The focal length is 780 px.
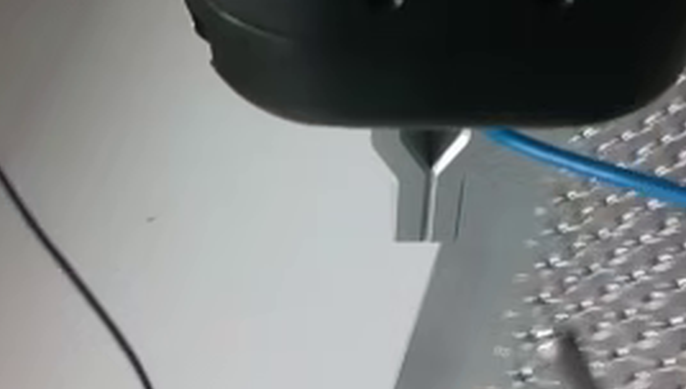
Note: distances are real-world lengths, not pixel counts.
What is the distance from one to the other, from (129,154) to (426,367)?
3.964 feet

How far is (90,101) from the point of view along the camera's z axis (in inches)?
64.53

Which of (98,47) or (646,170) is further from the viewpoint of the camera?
(98,47)

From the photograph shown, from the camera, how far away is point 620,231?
387 millimetres

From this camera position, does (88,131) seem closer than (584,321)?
No

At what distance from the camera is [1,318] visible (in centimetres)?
141.6

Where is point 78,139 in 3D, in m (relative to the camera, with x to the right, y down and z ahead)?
(-0.533, -0.111, 1.586)

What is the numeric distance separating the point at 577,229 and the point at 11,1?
1914 mm

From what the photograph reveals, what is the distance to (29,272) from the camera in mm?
1458

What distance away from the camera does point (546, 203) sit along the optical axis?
41.1 centimetres

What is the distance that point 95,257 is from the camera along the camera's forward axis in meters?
1.387

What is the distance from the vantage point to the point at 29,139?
165.5 cm

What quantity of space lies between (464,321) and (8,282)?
1.270 metres

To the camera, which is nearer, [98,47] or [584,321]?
[584,321]

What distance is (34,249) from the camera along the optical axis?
148.8 cm

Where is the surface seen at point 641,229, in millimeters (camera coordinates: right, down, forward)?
(148, 17, 383)

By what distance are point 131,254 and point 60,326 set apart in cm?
16.9
